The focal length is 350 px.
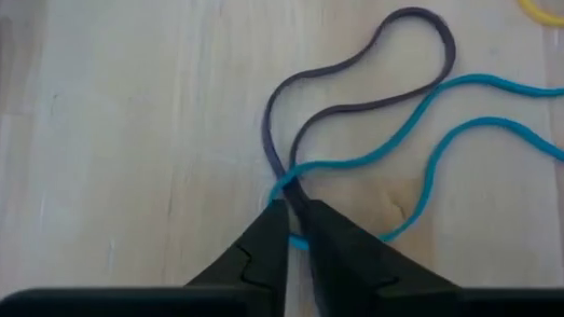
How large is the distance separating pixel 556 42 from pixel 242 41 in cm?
11.3

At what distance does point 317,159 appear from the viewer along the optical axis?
11.5cm

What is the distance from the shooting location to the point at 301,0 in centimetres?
12.2

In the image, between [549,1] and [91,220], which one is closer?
[91,220]

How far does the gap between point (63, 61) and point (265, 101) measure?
0.225 feet

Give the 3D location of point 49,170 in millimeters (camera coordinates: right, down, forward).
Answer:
(-74, 4, 107)

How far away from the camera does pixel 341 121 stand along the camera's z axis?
118mm

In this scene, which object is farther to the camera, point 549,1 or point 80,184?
point 549,1

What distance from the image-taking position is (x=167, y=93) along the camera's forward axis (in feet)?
0.372

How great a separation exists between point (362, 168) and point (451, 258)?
0.132ft

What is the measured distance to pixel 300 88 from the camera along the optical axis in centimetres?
11.8

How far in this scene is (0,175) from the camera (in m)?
0.105

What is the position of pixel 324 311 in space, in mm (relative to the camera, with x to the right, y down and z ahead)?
(11, 39, 90)

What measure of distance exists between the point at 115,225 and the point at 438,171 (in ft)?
0.347

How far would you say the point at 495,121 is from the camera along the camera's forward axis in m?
0.121

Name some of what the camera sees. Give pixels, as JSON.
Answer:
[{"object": "teal band", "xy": [386, 149]}, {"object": "dark purplish band", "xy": [371, 47]}]

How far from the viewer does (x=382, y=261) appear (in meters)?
0.068
